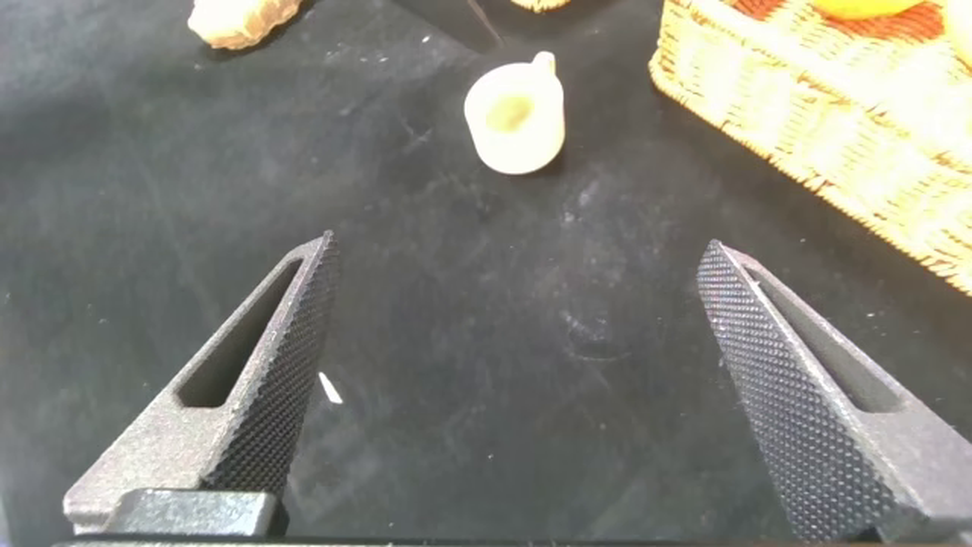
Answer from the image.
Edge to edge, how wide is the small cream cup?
2.1 inches
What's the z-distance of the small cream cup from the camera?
11.1 inches
